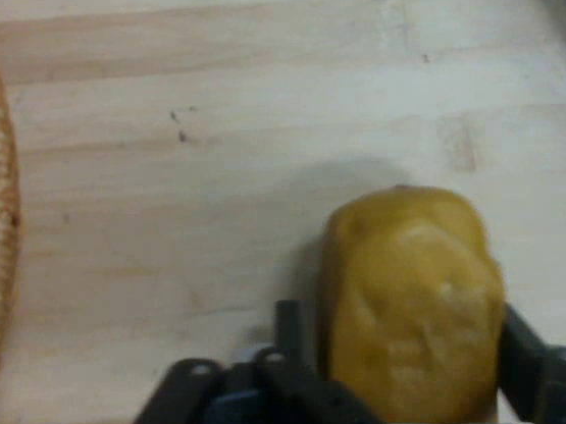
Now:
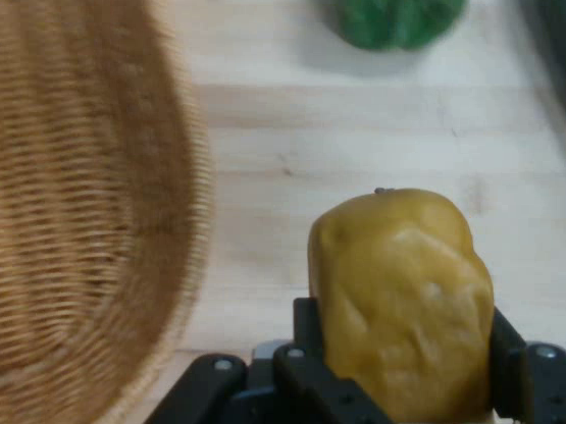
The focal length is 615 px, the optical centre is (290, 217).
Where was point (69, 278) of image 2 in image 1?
out of view
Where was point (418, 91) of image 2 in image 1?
[368, 1]
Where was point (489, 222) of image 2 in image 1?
[486, 183]
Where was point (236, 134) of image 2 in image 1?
[103, 87]
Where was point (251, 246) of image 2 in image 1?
[141, 252]
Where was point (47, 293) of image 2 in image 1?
out of view
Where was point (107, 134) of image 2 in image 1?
out of view
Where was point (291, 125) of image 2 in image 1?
[185, 68]
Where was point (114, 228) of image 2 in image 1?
out of view
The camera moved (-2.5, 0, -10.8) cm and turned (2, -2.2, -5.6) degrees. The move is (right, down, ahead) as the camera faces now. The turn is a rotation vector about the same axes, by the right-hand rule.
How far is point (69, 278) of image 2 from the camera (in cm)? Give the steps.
In image 1: out of view, so can't triangulate
Depth: about 31.3 cm
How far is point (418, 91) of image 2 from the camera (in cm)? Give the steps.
In image 1: (368, 1)
Lens distortion: small
With the camera's turn undone = (368, 1) rotated by (-2, 2.2, 5.6) degrees = (411, 33)
Parallax in y = 33 - 91 = -58 px
Pixels from centre = 33 - 217 = -184 px
Depth = (focal length * move down - pixels from centre * move ahead) / parallax = (615 * 0 - (-184) * (-10.8)) / (-58) = (0 - 1987.2) / (-58) = -1987.2 / (-58) = 34.3 cm
